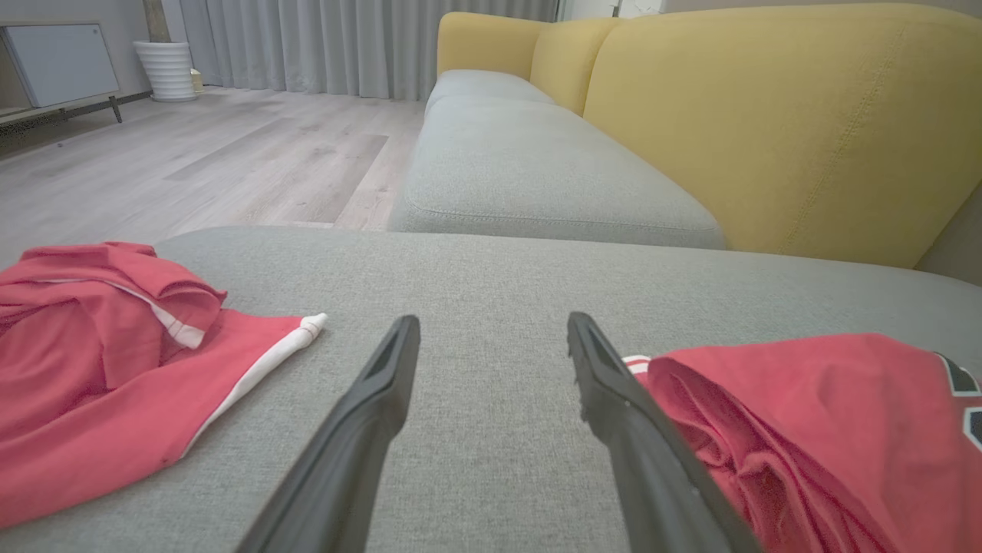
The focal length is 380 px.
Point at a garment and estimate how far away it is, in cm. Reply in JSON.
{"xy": [131, 359], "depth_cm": 19.1}
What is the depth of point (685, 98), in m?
0.836
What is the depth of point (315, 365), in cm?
22.8
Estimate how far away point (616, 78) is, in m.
1.201
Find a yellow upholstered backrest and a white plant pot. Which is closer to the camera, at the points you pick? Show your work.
Yellow upholstered backrest: pixel (799, 108), depth ~ 55.4 cm
White plant pot: pixel (165, 56), depth ~ 240.8 cm
Compare the depths: 55.4 < 240.8
Closer: yellow upholstered backrest
